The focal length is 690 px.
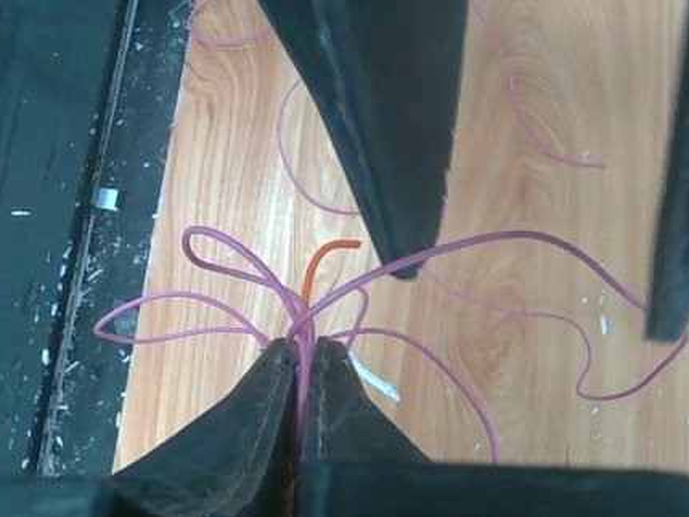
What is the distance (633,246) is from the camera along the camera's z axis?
317mm

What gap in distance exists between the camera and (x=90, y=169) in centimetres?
33.8

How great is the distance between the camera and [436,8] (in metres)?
0.12

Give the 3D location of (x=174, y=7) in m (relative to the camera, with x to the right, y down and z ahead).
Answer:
(-0.089, -0.131, 0.359)

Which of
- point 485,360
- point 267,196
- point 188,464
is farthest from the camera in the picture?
point 267,196

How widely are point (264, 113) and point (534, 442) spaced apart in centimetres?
19.8

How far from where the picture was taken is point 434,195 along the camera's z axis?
128mm

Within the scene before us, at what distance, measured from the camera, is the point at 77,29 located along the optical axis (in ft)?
1.15

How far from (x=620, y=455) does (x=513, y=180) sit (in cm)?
13.1

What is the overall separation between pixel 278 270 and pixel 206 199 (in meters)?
0.05

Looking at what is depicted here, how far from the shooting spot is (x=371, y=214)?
0.380ft

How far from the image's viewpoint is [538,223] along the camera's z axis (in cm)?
32.1

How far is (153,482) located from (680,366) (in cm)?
28.7

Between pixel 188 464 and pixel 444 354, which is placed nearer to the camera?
pixel 188 464

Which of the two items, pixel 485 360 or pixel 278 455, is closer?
pixel 278 455

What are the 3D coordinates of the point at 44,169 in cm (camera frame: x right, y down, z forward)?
(-14.8, -4.4, 33.5)

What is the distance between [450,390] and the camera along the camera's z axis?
307 mm

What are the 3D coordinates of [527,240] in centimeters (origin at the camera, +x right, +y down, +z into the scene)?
(8.4, -0.8, 31.9)

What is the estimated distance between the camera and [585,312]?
312 mm

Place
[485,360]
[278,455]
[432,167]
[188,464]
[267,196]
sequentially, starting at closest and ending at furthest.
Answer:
[188,464] → [278,455] → [432,167] → [485,360] → [267,196]

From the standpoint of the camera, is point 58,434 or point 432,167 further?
point 58,434

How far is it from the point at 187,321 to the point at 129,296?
0.107ft
